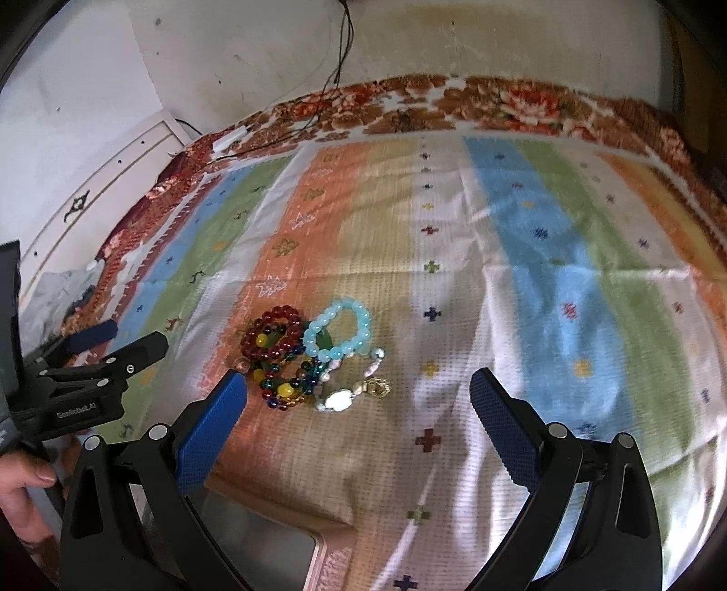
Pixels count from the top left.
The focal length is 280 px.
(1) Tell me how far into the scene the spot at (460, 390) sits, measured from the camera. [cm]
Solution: 20.3 centimetres.
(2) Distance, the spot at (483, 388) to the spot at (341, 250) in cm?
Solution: 26.6 centimetres.
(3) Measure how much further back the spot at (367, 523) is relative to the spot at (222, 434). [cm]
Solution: 6.5 centimetres.
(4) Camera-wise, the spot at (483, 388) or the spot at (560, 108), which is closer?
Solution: The spot at (483, 388).
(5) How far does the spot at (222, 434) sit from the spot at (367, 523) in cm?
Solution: 13.8 centimetres.
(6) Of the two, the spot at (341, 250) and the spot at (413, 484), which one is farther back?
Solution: The spot at (341, 250).
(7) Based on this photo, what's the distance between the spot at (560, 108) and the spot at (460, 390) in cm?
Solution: 80.6 centimetres.
